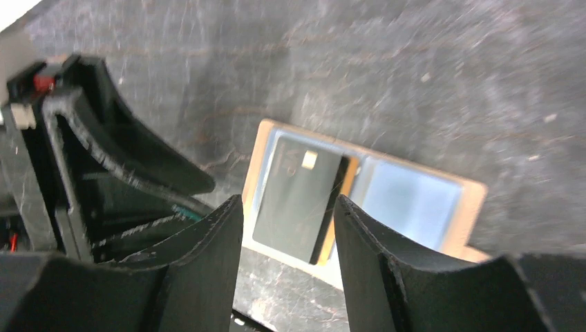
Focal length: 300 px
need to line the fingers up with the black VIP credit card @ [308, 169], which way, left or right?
right
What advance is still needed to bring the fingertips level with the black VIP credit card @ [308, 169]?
2.1 inches
